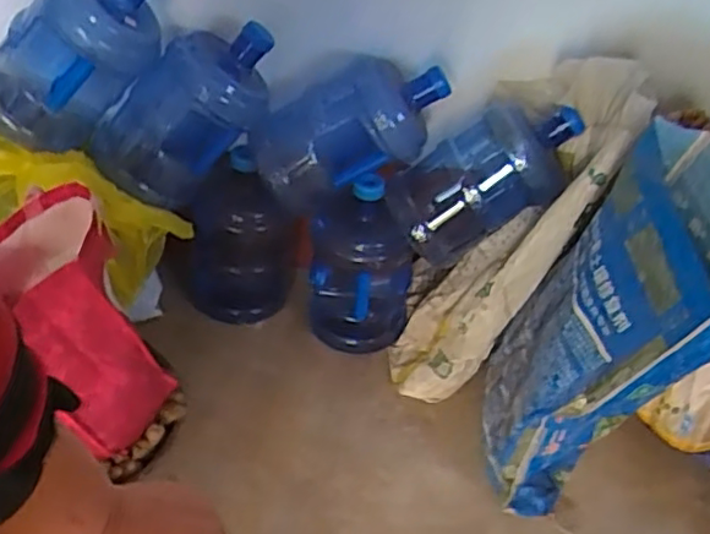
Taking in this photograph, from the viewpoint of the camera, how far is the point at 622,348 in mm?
983

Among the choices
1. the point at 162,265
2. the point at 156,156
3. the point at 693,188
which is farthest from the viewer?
the point at 162,265

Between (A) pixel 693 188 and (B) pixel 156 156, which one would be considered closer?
(A) pixel 693 188

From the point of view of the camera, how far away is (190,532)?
0.395 meters

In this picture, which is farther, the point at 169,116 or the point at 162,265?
the point at 162,265

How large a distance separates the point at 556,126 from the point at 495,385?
458mm

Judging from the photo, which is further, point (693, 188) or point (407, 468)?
point (407, 468)

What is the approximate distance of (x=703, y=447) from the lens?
132.6cm

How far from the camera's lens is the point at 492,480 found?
1245 millimetres

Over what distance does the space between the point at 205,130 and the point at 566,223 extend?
1.942 ft

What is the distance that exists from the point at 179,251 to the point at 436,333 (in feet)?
1.601

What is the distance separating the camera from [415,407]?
4.493 feet

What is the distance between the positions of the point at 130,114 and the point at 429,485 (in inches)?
31.09

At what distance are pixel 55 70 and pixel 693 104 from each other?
1042 millimetres

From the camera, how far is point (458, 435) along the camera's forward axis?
4.343 ft

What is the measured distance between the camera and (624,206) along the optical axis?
3.289 ft

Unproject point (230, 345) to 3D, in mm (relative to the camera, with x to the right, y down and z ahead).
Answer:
(-230, 146, 1392)

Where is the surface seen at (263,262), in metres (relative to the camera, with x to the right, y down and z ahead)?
(-0.163, -0.008, 1.344)

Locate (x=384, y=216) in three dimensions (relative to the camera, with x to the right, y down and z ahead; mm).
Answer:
(53, -90, 1328)

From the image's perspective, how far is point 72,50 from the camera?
1.137 metres

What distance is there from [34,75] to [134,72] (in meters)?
0.179

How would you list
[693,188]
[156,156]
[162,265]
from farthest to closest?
[162,265]
[156,156]
[693,188]

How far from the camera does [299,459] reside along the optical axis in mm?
1257
